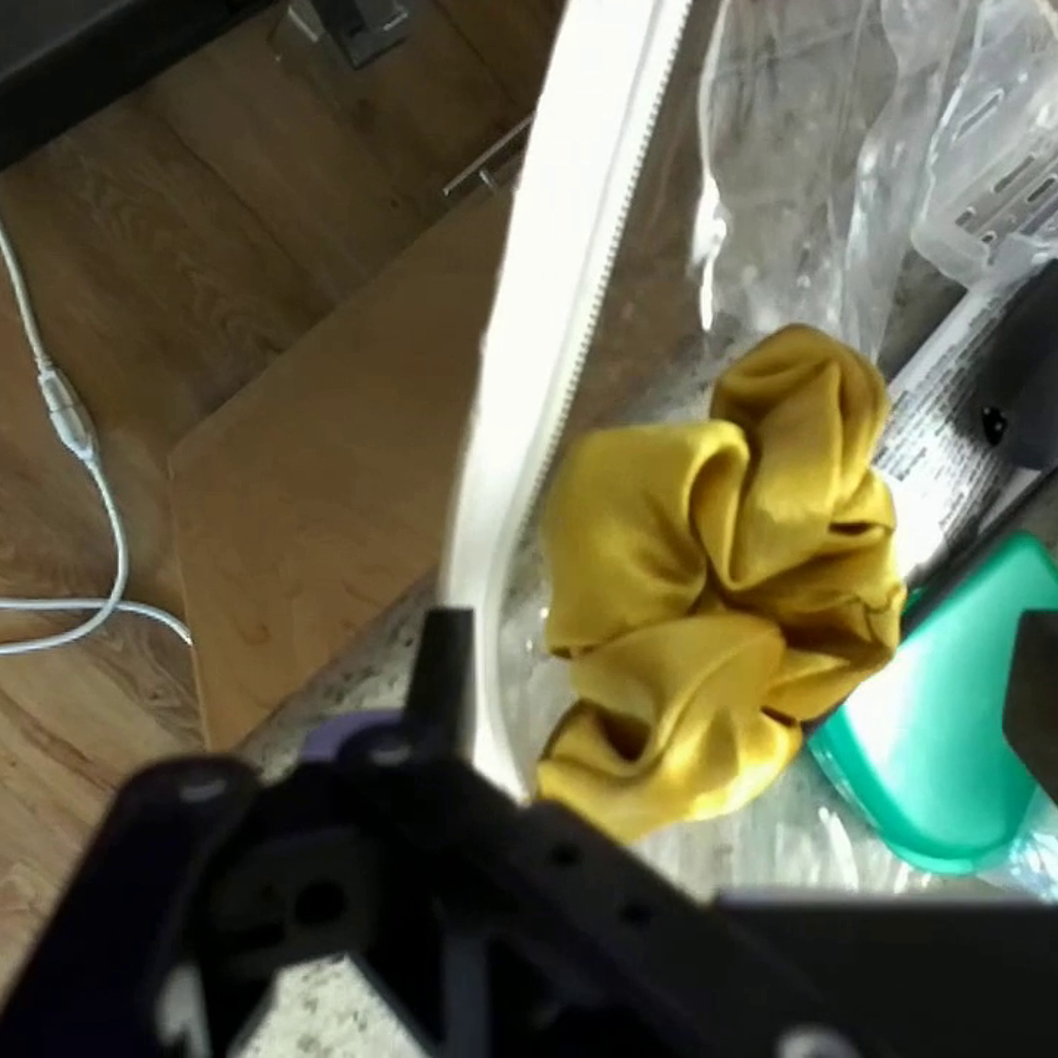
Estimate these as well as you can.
For a grab at the centre of this view, which way would the grab be too far relative to the gold scrunchie, left or right?
Answer:
left
If you covered the half of the photo that does show the gold scrunchie, which half would stay visible, right or left?
Answer:
left
